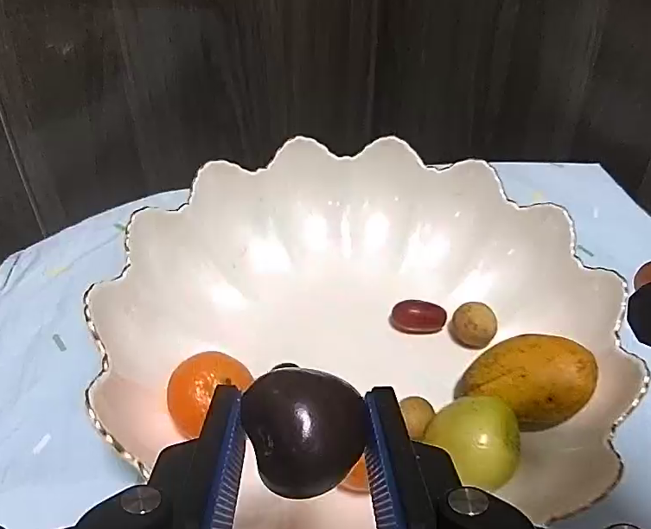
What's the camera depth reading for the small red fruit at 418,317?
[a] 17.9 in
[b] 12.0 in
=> [b] 12.0 in
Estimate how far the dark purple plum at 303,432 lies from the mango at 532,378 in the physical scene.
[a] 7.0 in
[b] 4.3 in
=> [a] 7.0 in
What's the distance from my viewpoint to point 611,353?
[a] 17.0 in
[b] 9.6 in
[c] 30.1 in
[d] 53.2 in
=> [b] 9.6 in
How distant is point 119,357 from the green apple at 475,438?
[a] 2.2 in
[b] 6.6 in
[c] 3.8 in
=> [b] 6.6 in
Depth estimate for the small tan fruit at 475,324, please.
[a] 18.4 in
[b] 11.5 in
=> [b] 11.5 in
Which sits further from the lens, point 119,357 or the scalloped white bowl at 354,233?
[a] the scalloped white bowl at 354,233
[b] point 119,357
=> [a] the scalloped white bowl at 354,233
